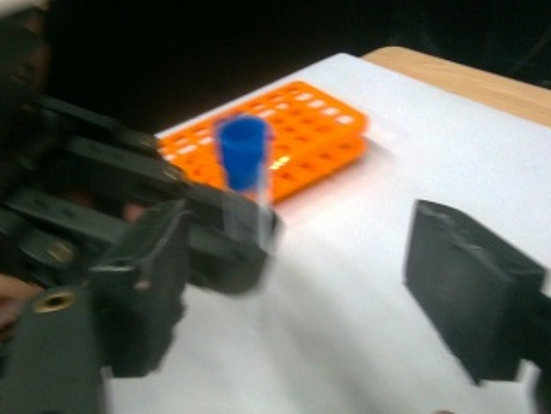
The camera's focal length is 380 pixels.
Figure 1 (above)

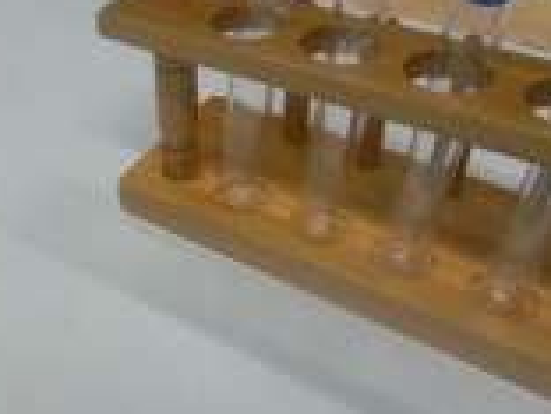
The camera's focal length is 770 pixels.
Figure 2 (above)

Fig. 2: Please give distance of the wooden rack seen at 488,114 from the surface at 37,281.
157 mm.
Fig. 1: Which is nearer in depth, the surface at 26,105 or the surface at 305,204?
The surface at 26,105.
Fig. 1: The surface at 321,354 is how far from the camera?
239 mm.
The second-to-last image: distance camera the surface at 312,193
353 mm.
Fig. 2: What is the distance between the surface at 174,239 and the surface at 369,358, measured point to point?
81 mm.
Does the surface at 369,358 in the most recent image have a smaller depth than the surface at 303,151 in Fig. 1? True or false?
True.
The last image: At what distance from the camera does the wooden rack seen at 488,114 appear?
196 mm.
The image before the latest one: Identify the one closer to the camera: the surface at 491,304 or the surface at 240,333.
The surface at 491,304.
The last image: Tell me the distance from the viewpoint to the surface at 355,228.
267 mm.
